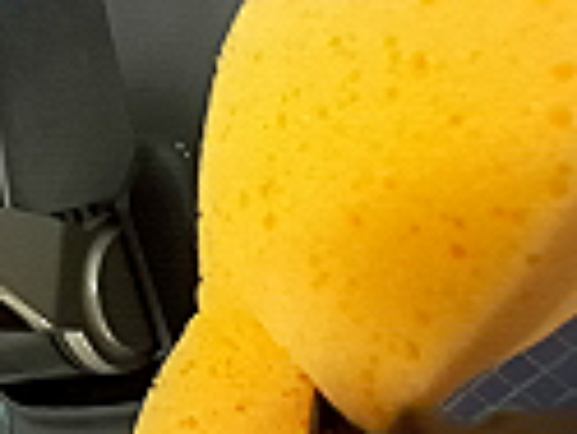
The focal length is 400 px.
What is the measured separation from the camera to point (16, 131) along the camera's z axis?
41.9cm

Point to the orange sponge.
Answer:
(426, 196)

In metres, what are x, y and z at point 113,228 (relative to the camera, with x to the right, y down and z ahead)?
(-0.138, 0.009, 0.316)

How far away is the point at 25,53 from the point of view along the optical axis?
0.414 metres

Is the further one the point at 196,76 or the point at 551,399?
the point at 551,399

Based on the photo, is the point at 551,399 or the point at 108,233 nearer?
the point at 108,233

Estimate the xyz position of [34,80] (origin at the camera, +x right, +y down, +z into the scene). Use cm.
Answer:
(-26.0, -14.0, 41.0)

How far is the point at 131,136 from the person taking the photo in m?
0.377

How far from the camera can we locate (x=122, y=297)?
31.4 centimetres

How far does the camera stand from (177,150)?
336 millimetres

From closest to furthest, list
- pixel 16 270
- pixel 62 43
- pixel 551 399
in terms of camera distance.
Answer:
pixel 16 270, pixel 62 43, pixel 551 399

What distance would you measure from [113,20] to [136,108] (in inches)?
2.89

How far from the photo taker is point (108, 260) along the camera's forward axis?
306mm

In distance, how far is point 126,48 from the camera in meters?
0.335

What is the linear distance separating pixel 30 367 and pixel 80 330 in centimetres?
6.4

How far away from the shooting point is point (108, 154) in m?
0.386

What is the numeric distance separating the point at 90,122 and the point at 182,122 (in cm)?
12.2

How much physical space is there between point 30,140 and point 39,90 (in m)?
0.053
